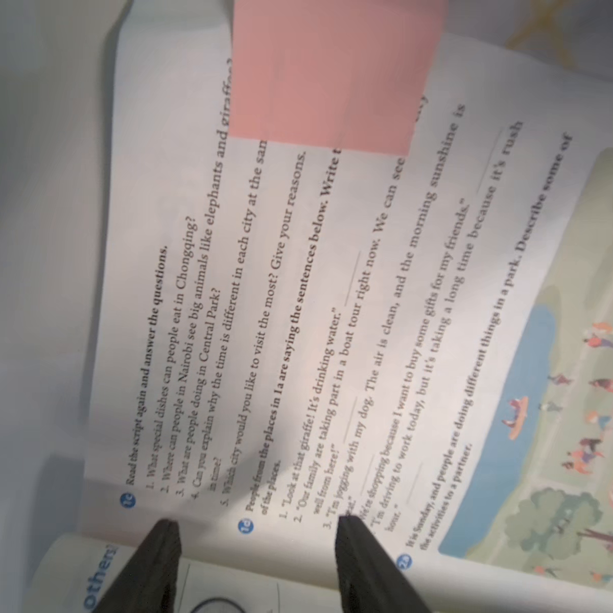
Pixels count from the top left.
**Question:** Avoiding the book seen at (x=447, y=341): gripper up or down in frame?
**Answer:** Down.

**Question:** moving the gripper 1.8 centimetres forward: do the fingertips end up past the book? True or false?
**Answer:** False.

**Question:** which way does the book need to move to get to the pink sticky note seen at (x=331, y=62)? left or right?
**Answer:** Left.

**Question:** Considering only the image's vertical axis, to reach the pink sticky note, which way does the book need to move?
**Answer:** Up.

